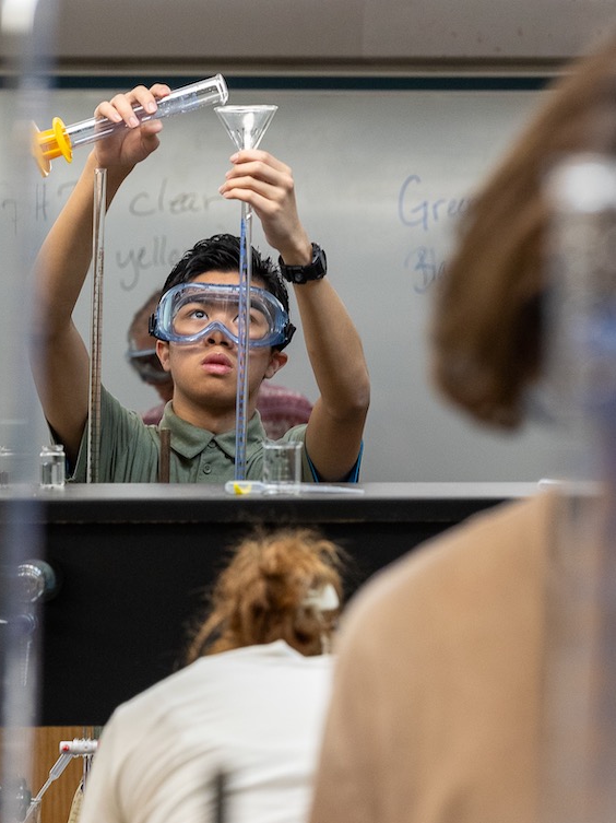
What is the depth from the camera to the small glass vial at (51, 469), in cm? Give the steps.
Opposite edges: (53, 444), (53, 489)
True size across the line of sight ≈ 4.7 cm
Size in pixels = 489 - 444 = 45 px
Focal length ≈ 3000 px
Depth = focal length · true size / size in pixels = 3000 · 4.7 / 45 = 313.3 cm
